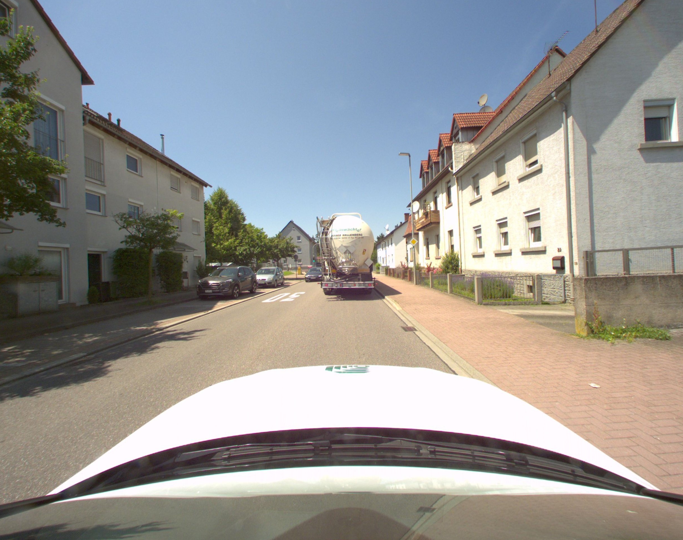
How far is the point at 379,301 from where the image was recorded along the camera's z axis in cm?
1122

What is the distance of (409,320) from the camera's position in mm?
7314

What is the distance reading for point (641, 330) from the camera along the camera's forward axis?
15.4ft

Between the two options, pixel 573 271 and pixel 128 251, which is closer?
pixel 573 271

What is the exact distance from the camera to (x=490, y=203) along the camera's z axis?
1333 centimetres

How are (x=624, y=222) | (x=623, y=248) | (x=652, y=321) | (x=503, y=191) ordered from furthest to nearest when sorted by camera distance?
(x=503, y=191) > (x=624, y=222) > (x=623, y=248) > (x=652, y=321)

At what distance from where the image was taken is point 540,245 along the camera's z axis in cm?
1029

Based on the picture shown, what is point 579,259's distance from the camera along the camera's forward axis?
8424 millimetres

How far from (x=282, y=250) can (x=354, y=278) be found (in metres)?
21.4

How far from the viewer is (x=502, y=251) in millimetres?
12374

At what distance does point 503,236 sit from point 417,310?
750cm

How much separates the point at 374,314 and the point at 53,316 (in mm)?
10331

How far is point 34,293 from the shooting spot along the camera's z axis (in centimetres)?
912

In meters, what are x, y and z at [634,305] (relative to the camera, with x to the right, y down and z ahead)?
(5.24, 0.62, 4.84)

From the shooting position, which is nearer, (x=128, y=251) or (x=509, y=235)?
(x=509, y=235)

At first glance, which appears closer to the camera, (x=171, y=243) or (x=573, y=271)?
(x=573, y=271)

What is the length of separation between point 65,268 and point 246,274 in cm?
729

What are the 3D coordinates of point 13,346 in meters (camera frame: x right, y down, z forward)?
(-7.11, 1.62, 6.00)

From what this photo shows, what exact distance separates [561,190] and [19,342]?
15408mm

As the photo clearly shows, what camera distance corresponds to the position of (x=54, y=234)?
1047 cm

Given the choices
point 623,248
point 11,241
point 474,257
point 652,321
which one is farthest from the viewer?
point 474,257

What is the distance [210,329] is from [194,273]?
621 inches

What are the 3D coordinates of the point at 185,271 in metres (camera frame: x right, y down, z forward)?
(-11.27, 0.13, 19.70)
